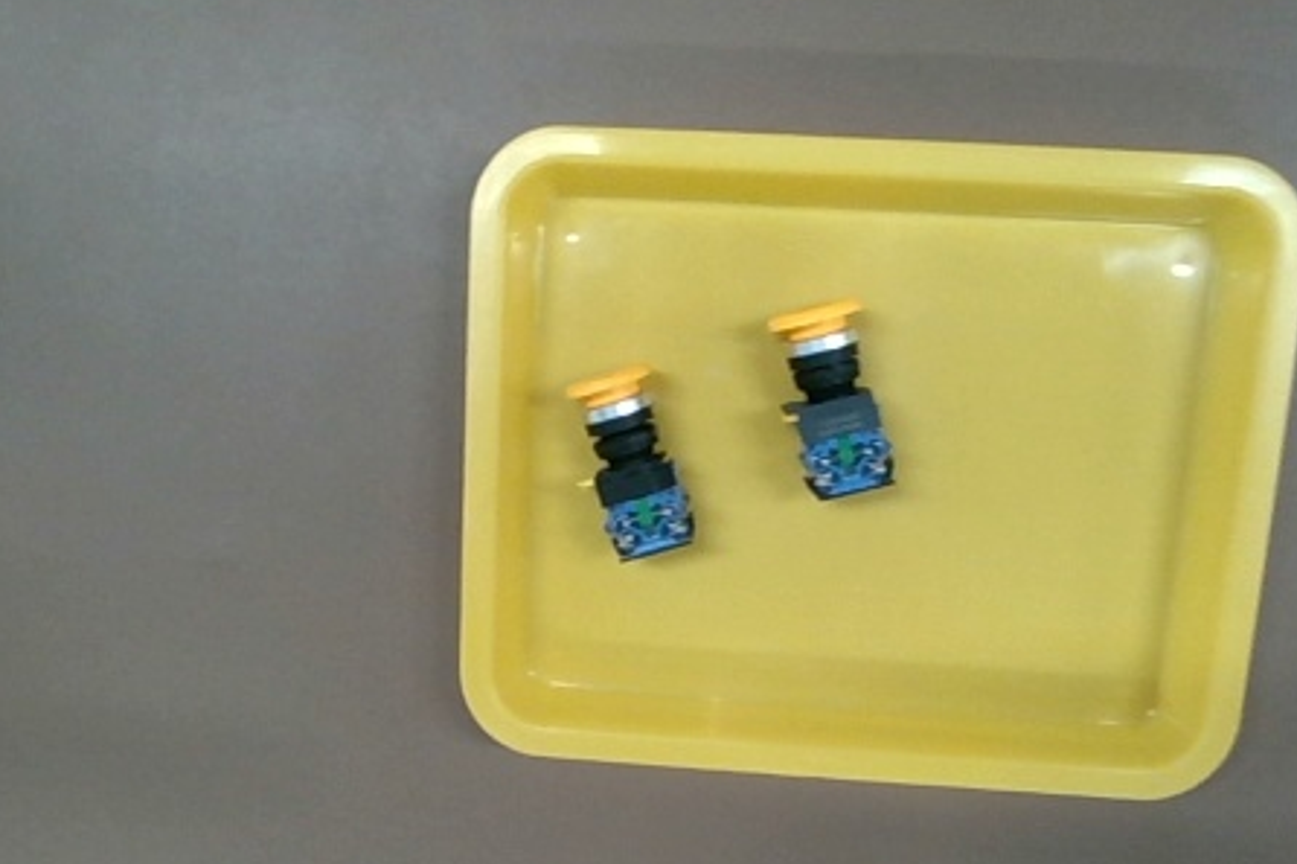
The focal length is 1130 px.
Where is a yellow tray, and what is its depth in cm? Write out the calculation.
Pixel: (1025, 618)
Opposite edges: (467, 442), (1275, 481)
Apparent size = sqrt((1275 - 467)^2 + (481 - 442)^2) = 809 px
True size ≈ 33.2 cm
Distance from the camera = focal length * true size / apparent size = 1130 * 33.2 / 809 = 46.4 cm
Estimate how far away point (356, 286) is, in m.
0.495
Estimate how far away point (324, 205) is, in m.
0.490
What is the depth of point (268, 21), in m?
0.479
